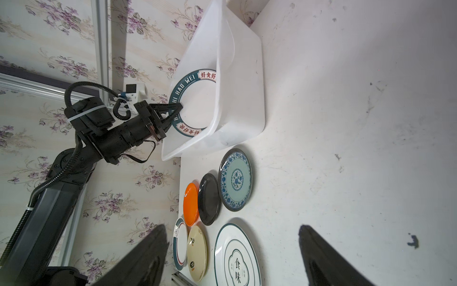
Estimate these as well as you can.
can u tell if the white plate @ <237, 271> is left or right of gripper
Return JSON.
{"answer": "right"}

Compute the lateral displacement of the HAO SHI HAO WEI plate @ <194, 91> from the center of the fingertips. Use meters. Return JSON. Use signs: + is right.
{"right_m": -0.106}

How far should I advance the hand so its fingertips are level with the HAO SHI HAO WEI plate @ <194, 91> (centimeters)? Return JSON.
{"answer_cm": 40.9}

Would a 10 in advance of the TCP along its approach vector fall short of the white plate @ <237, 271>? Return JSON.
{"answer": false}

